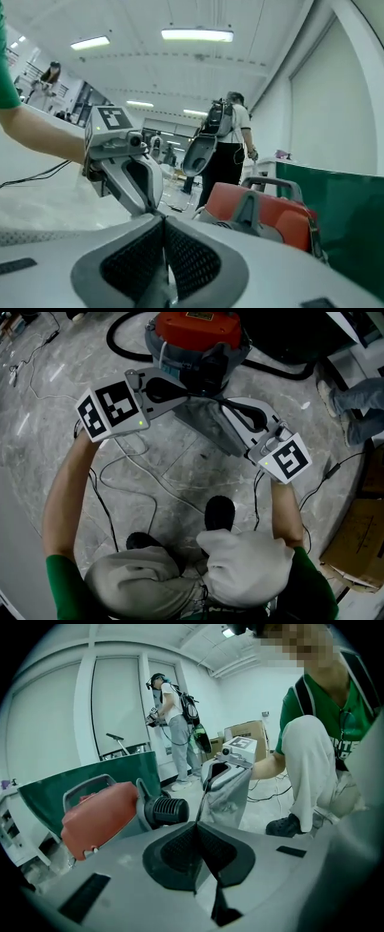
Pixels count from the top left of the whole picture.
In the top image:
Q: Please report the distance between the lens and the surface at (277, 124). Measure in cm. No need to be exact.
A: 251 cm.
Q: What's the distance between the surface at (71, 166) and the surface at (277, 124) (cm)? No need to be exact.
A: 315 cm.
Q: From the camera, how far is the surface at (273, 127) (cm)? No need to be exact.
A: 266 cm.
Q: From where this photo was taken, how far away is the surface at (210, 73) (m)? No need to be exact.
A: 3.39 m.
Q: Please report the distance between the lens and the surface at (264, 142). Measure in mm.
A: 3012 mm.
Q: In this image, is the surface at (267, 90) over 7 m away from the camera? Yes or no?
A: No.
